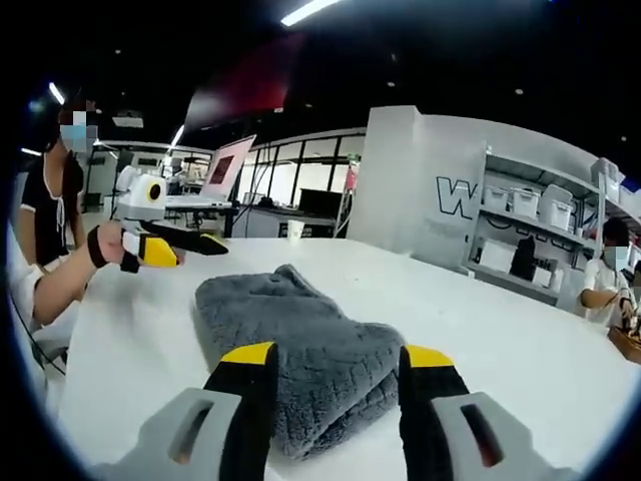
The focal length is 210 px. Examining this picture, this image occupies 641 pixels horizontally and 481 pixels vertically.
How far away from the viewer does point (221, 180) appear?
65.7cm

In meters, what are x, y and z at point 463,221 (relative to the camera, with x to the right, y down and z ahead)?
(1.586, -0.347, 2.211)

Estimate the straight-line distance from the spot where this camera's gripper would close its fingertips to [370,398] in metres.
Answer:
0.07

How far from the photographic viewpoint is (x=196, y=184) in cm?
428.5

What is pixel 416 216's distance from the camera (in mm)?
2426

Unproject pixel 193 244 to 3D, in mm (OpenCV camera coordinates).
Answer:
(-197, -9, 253)

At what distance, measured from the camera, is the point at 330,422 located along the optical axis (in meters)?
0.10

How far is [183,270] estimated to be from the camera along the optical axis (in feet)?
1.20

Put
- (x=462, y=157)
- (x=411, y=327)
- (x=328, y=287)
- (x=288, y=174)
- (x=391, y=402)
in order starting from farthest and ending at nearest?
(x=288, y=174) → (x=462, y=157) → (x=328, y=287) → (x=411, y=327) → (x=391, y=402)

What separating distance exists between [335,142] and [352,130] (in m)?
0.46

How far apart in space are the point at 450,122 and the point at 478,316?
2.83 m

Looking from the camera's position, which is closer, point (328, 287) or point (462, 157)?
point (328, 287)

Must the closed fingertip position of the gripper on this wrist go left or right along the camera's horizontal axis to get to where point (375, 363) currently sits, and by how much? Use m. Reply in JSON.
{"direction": "right", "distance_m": 0.025}

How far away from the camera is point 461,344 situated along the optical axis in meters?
0.28

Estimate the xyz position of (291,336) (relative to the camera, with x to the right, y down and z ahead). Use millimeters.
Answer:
(-37, 79, 180)

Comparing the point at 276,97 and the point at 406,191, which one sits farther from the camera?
the point at 406,191

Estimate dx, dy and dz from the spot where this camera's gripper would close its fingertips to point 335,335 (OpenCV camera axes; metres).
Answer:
(-0.009, 0.032, 0.079)

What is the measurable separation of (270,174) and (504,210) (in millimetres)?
5166

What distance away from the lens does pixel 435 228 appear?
241.7cm

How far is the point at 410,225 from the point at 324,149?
2.67 meters

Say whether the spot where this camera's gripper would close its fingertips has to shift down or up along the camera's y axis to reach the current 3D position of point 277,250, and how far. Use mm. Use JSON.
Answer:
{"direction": "up", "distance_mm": 57}

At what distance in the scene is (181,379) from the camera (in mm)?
134

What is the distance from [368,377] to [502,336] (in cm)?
37.7

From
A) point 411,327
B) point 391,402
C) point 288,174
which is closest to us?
point 391,402

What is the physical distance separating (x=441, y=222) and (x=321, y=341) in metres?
2.60

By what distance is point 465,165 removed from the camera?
6.933 ft

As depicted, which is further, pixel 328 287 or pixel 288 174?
pixel 288 174
